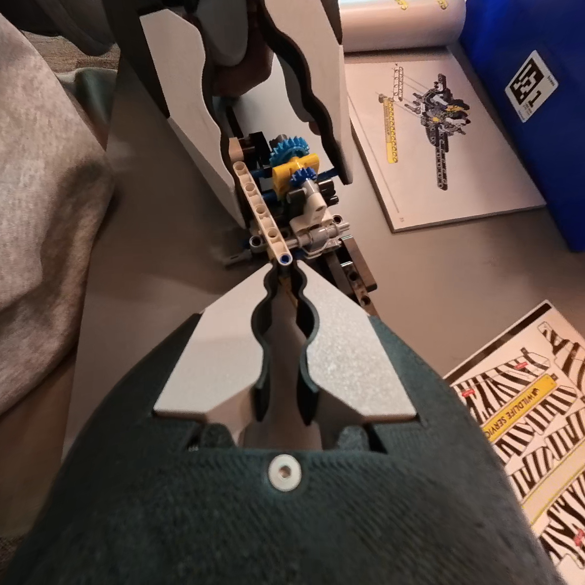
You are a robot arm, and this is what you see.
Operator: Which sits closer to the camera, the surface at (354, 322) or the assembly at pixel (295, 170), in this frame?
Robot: The surface at (354, 322)
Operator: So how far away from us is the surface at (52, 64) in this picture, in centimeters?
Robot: 118.3 centimeters
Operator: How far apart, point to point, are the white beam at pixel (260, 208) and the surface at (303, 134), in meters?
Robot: 0.113 meters
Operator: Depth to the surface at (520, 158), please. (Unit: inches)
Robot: 9.0 inches
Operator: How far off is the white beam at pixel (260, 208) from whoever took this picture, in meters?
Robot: 0.146 meters
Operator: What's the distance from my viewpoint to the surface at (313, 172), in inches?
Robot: 5.3 inches
